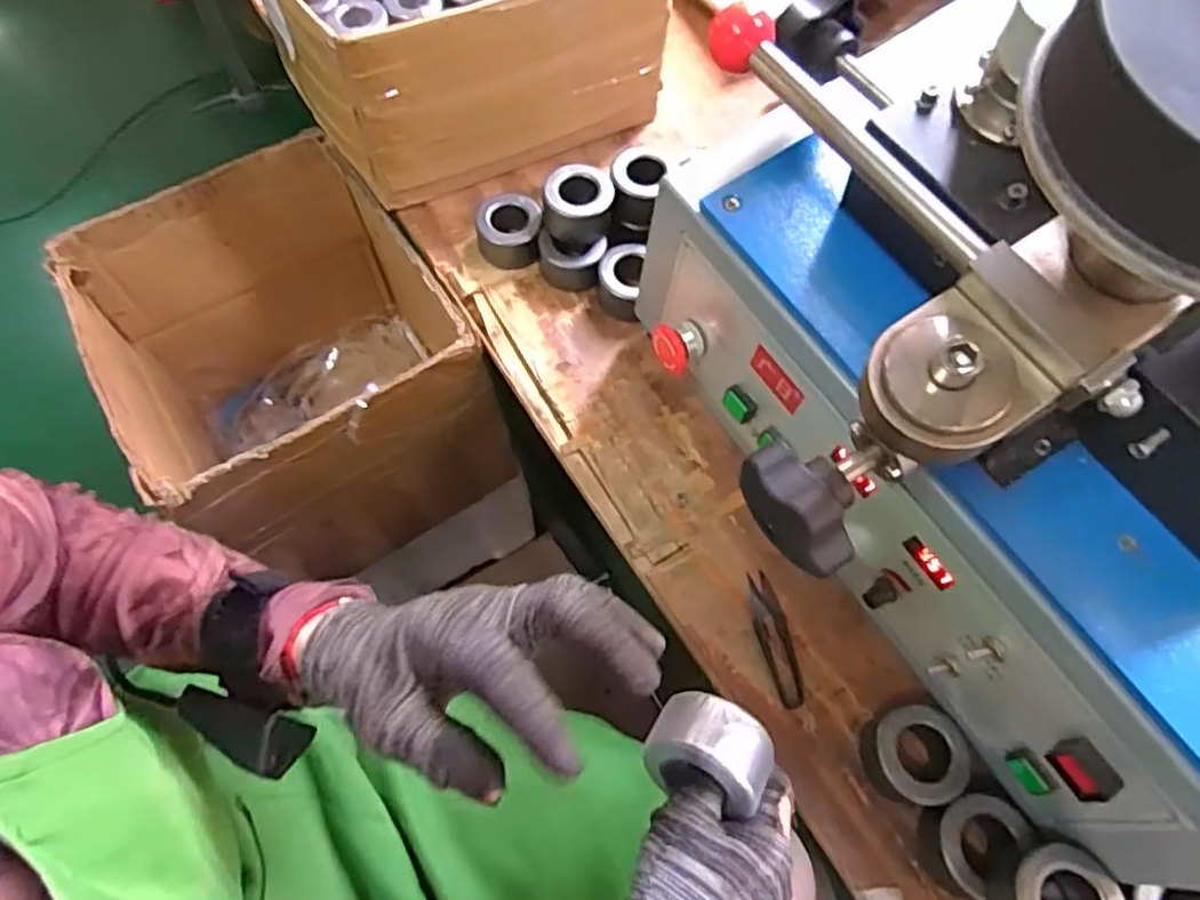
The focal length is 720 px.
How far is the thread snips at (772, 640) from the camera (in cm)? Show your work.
Edge pixels: (753, 575), (797, 709)
Real span ≈ 10.4 cm
Apparent span = √((797 − 753)² + (709 − 575)²) = 141 px
Depth = focal length × real span ÷ apparent span = 720 × 10.4 ÷ 141 = 53.1 cm
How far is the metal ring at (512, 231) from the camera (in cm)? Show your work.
Edge pixels: (508, 193), (508, 270)
Real span ≈ 7.1 cm
Apparent span = 270 − 193 = 77 px
Depth = focal length × real span ÷ apparent span = 720 × 7.1 ÷ 77 = 66.4 cm
